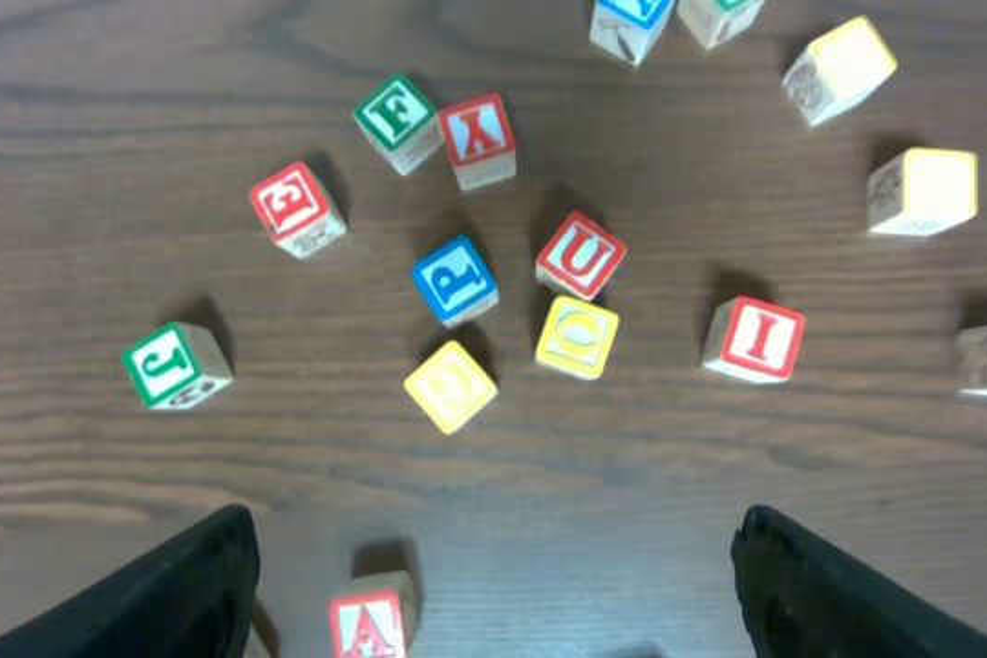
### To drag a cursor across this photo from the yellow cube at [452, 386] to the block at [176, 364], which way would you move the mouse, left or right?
left

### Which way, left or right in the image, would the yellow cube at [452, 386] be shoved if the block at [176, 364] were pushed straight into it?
right

